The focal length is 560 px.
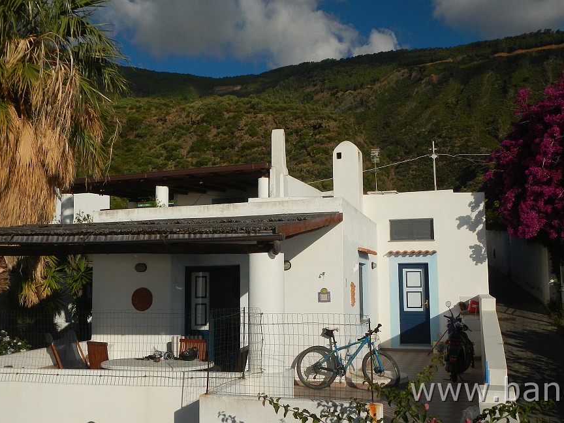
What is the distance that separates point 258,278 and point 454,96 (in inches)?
1917

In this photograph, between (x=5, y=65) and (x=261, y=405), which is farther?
(x=5, y=65)

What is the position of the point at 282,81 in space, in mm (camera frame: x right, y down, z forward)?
(42, -16231, 70374)

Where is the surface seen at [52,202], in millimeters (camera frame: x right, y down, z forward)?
(-4323, -179, 10646)

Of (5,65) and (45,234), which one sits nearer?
(45,234)

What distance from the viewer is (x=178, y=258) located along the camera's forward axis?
10.7m

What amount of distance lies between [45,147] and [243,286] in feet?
14.0

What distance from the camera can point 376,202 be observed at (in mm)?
14505

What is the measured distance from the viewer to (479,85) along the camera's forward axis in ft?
171

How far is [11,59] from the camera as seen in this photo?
9.70 meters

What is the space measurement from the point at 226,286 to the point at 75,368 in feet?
10.1

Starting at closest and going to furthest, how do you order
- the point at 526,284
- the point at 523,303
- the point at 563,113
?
the point at 563,113
the point at 523,303
the point at 526,284

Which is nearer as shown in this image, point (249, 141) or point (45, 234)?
point (45, 234)

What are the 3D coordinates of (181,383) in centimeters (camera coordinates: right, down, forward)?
(-131, 225, 738)

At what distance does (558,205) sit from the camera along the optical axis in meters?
12.8

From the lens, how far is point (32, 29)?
10.3 m

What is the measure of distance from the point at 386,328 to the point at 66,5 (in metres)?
10.1

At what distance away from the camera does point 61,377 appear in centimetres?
795

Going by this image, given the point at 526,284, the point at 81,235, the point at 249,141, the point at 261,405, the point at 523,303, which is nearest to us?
the point at 261,405

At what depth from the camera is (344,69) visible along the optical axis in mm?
67865

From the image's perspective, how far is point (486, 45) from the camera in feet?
211

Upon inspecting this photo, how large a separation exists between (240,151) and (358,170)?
28.7m

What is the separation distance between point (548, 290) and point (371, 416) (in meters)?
11.0
